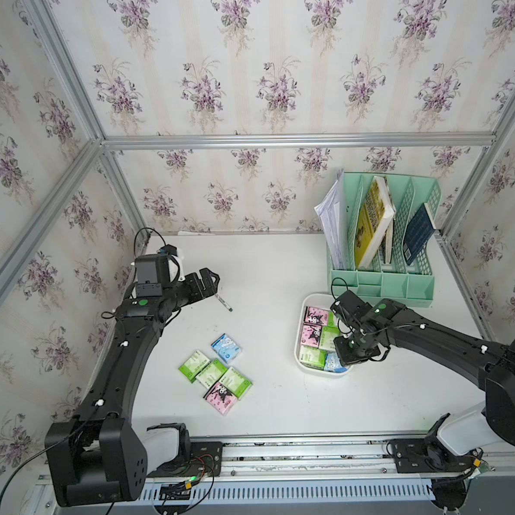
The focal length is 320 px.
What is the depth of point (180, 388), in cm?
88.0
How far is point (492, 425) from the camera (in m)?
0.471
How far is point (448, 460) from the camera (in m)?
0.655
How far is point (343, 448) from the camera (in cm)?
77.0
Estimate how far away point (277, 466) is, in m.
0.742
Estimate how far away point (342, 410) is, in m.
0.846
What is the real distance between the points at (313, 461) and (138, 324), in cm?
53.3
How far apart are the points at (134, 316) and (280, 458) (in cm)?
50.5
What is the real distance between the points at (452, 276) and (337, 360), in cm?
61.5
